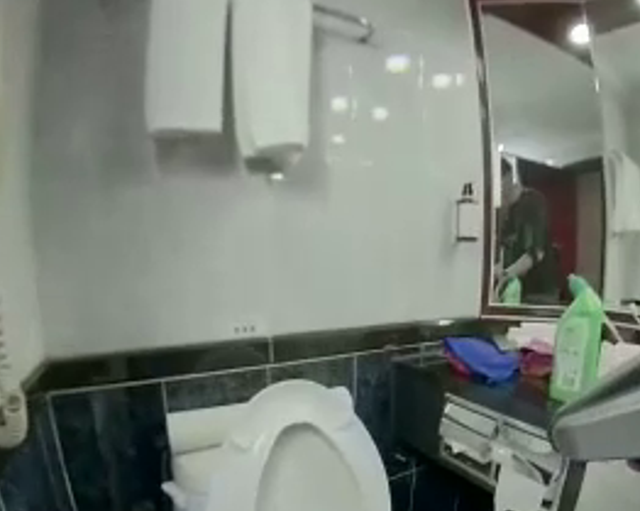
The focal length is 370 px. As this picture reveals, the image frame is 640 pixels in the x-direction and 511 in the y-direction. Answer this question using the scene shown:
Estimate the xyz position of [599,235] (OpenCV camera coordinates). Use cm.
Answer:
(108.3, -12.2, 127.9)

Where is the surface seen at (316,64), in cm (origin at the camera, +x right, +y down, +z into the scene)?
(-0.6, -45.6, 87.0)

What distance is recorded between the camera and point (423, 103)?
102.5cm

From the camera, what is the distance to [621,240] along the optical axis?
1244 mm

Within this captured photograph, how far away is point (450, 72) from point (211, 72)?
2.473 ft

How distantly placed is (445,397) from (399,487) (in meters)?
0.419

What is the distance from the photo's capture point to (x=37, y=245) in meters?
0.584

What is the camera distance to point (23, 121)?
1.771 feet

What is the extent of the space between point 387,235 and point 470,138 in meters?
0.455

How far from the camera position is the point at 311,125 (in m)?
0.857

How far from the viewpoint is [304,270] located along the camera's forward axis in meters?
0.835

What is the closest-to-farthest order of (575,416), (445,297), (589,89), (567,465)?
(575,416) → (567,465) → (445,297) → (589,89)

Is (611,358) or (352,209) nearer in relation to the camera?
(611,358)

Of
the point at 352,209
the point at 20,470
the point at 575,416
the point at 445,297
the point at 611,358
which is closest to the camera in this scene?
the point at 575,416

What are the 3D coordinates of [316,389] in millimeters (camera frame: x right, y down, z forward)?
(-6, 233, 611)

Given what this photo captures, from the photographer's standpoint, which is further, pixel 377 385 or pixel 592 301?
pixel 377 385

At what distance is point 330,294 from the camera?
866 mm

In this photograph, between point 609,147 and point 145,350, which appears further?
point 609,147

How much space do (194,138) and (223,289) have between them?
1.026 feet

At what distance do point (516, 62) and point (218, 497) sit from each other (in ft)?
4.967

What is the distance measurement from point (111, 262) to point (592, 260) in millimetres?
1547

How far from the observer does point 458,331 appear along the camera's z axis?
1.067m

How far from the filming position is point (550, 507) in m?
0.521
